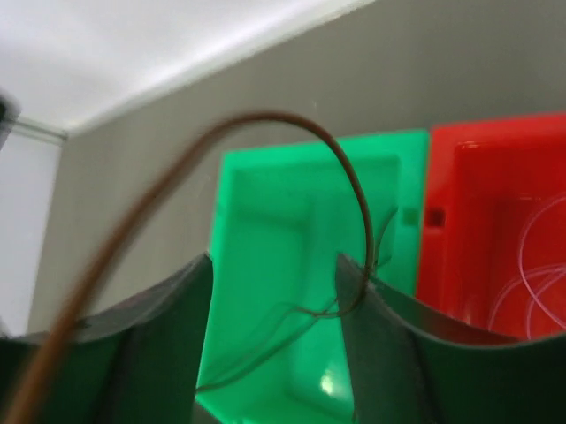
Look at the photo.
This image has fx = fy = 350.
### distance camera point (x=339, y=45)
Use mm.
271

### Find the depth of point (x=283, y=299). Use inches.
8.8

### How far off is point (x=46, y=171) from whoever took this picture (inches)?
28.7

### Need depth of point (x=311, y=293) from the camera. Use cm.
23.9

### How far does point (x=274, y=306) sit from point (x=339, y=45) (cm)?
20.5

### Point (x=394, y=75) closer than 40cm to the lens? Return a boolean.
True

